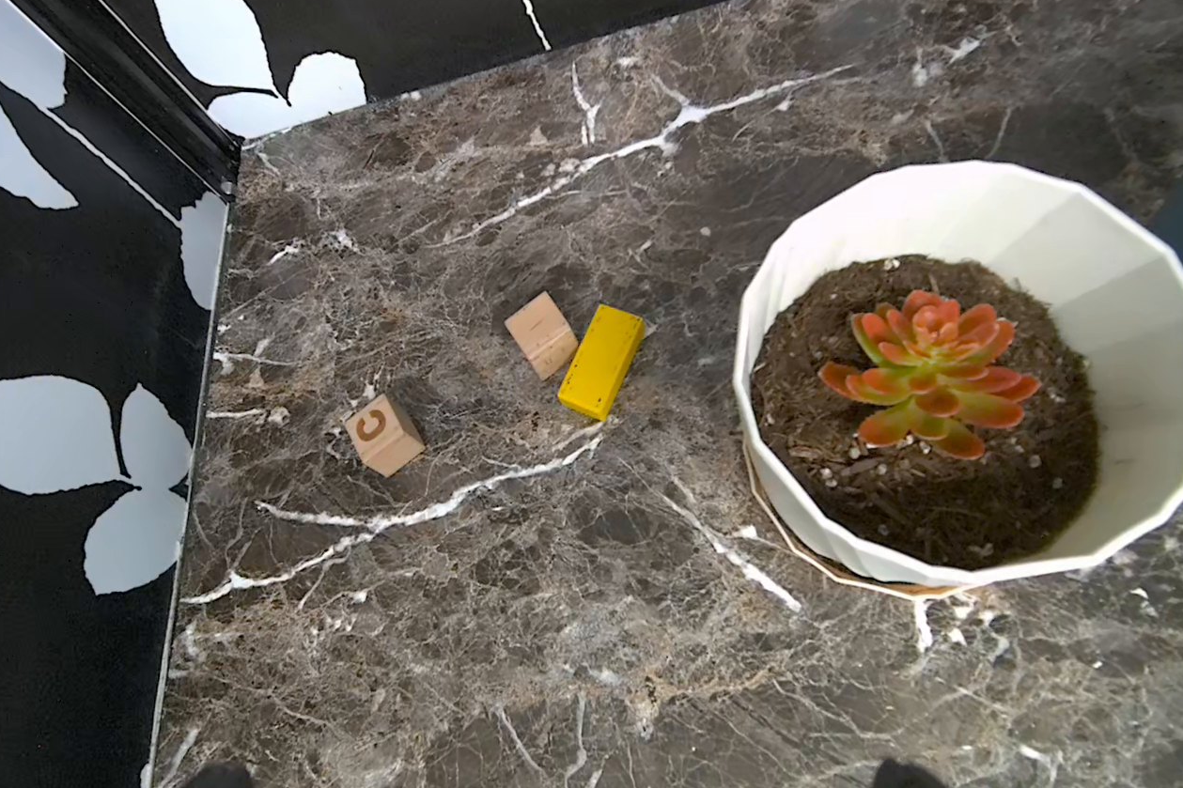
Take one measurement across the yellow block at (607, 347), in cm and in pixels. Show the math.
Actual size ≈ 6.1 cm
Endpoints: (579, 413), (623, 312)
Size in pixels = √((623 - 579)² + (413 - 312)²) = 110 px
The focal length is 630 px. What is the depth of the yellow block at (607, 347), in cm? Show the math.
Depth = focal length × actual size / size in pixels = 630 × 6.1 / 110 = 34.9 cm
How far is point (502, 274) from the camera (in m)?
0.411
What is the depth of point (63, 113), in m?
0.427
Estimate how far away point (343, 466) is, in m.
0.396
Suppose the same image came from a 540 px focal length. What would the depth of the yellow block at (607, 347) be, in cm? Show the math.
Depth = focal length × actual size / size in pixels = 540 × 6.1 / 110 = 29.9 cm
